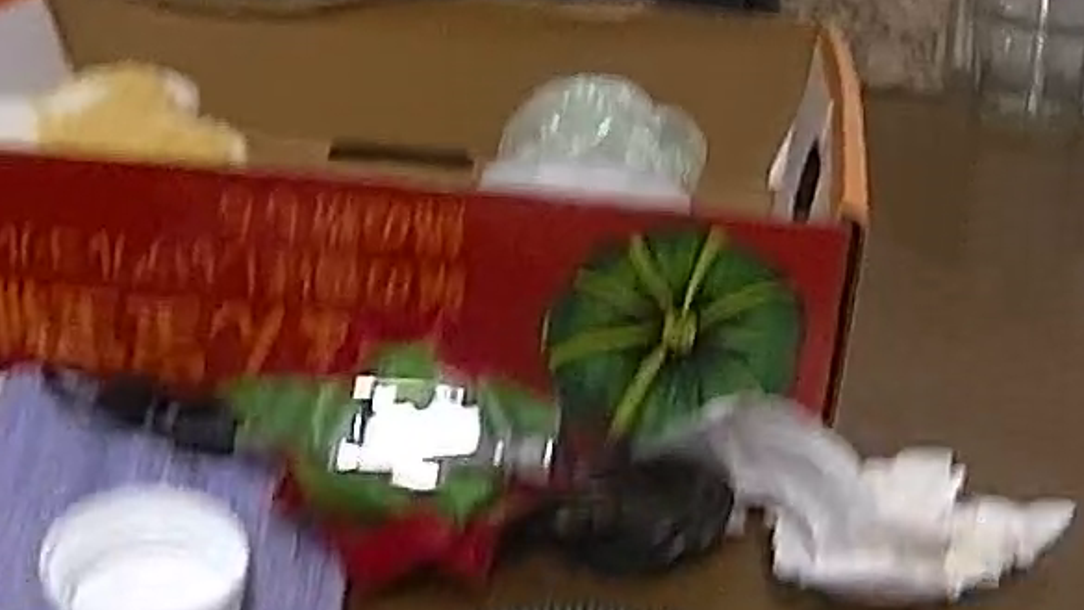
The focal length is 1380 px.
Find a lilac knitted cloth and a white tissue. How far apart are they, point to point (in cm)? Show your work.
Lilac knitted cloth: pixel (37, 451), depth ~ 29.9 cm
White tissue: pixel (862, 527), depth ~ 27.4 cm
Offset in the image plane ~ 17.9 cm
Depth offset = 29.9 - 27.4 = 2.5 cm
Total distance = sqrt(offset in the image plane**2 + depth offset**2) = sqrt(17.9**2 + 2.5**2) = 18.1 cm
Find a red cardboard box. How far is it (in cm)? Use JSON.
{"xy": [347, 241], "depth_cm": 31.5}
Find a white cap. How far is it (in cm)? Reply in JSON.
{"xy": [141, 568], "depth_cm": 25.8}
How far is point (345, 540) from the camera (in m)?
0.28
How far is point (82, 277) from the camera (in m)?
0.33
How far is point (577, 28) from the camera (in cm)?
51.2
